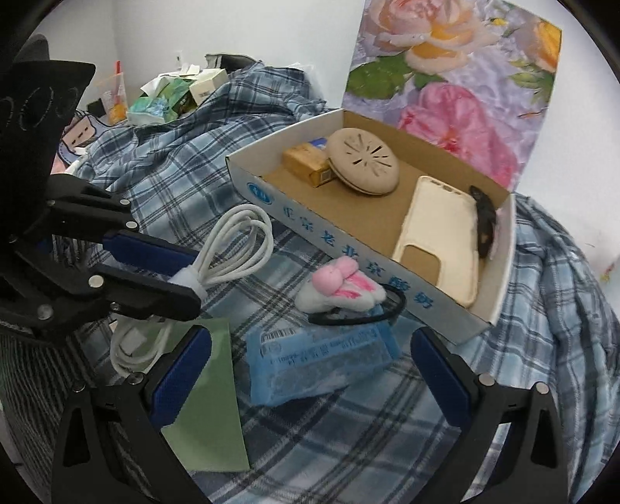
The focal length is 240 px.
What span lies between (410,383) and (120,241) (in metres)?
0.179

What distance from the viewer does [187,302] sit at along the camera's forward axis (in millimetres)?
93

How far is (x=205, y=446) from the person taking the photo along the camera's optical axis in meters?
0.090

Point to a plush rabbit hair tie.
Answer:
[341,293]

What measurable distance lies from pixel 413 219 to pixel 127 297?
212 millimetres

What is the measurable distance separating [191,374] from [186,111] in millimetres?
470

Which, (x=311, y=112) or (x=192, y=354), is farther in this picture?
(x=311, y=112)

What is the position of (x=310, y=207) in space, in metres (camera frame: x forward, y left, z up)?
(0.207, 0.000, 0.045)

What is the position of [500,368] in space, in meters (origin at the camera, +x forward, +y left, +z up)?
(0.117, -0.137, -0.079)

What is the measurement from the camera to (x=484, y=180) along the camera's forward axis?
198 millimetres

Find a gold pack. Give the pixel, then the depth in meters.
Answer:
(306, 163), 0.216 meters

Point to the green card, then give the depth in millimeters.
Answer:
(205, 407), 104 millimeters

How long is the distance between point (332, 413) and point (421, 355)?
0.058 m

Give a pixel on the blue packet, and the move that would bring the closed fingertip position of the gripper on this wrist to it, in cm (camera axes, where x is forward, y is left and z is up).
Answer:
(322,359), offset (-2.5, -0.5, -1.0)

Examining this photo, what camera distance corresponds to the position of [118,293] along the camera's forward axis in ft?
0.239

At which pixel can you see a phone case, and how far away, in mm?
(442, 240), 184 mm

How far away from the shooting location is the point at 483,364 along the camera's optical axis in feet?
0.397

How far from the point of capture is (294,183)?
22.7cm

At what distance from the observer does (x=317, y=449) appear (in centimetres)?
9.7

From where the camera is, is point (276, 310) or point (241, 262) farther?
point (276, 310)

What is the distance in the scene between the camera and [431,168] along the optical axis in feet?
0.777

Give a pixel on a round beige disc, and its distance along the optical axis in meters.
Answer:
(364, 161), 0.212 meters
